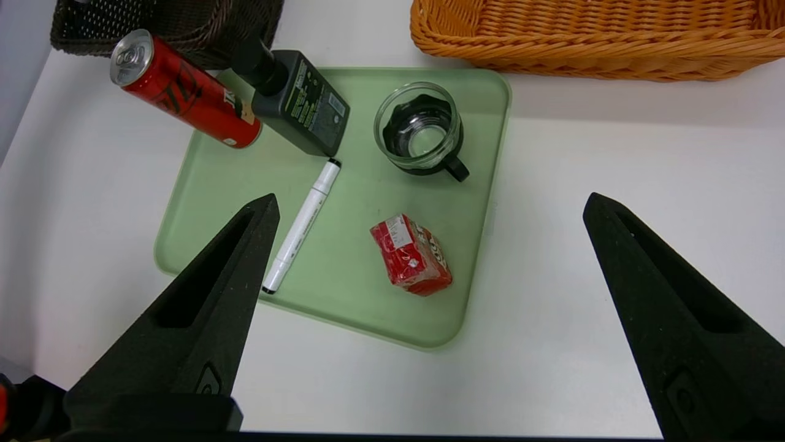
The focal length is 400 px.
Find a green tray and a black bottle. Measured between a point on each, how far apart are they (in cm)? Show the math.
Green tray: pixel (336, 289), depth ≈ 38.6 cm
Black bottle: pixel (298, 105), depth ≈ 35.8 cm
Difference across the image ≈ 17.2 cm
Depth difference = 38.6 - 35.8 = 2.8 cm
Distance = sqrt(difference across the image^2 + depth difference^2) = sqrt(17.2^2 + 2.8^2) = 17.4 cm
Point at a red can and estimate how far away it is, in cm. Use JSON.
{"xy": [154, 74], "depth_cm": 34.7}
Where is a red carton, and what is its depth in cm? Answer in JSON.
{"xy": [418, 271], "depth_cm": 27.3}
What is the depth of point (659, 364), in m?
0.088
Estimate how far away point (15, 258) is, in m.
0.559
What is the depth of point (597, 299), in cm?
31.2
